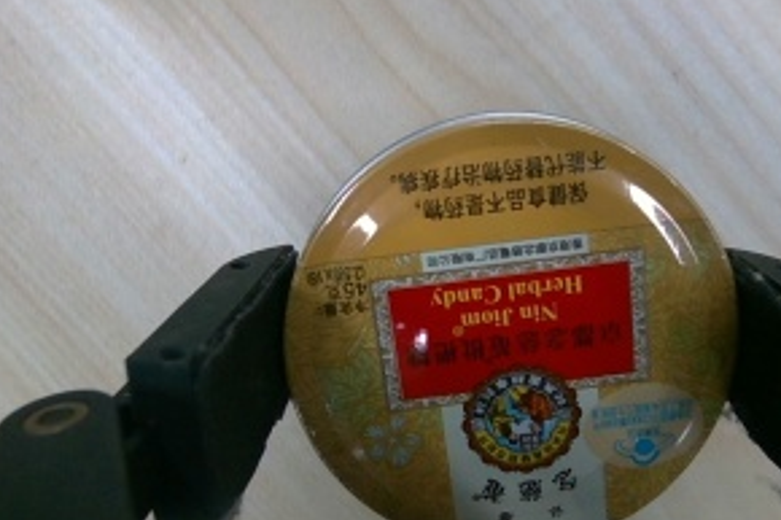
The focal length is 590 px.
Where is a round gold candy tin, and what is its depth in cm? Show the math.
Location: (513, 324)
Opposite edges: (286, 331), (733, 331)
Size in the image = 733 - 286 = 447 px
Real size ~ 6.1 cm
Depth = focal length * real size / size in the image = 590 * 6.1 / 447 = 8.1 cm
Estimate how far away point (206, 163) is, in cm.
13.2
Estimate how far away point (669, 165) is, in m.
0.135
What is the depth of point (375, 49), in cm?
13.1
